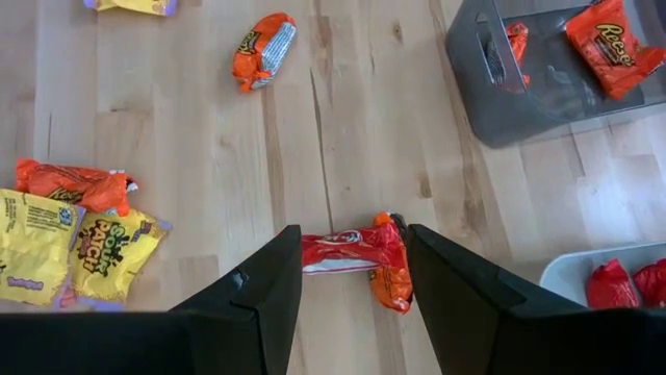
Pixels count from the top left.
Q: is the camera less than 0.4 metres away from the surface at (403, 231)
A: Yes.
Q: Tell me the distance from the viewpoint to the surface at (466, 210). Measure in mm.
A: It's 281 millimetres away.
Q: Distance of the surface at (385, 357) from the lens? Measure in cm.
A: Approximately 25.3 centimetres.
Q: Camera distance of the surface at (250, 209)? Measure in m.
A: The surface at (250, 209) sits about 0.265 metres away.
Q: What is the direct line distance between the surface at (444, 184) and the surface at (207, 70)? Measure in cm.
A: Roughly 22.1 centimetres in a straight line.
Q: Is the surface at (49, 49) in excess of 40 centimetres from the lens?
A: No.
